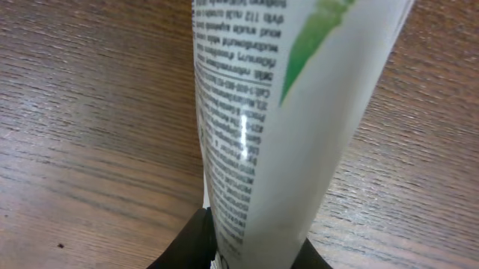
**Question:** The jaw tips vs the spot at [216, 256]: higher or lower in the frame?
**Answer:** Higher

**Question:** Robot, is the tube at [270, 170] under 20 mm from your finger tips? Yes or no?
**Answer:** No

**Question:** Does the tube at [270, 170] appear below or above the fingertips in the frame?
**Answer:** Above

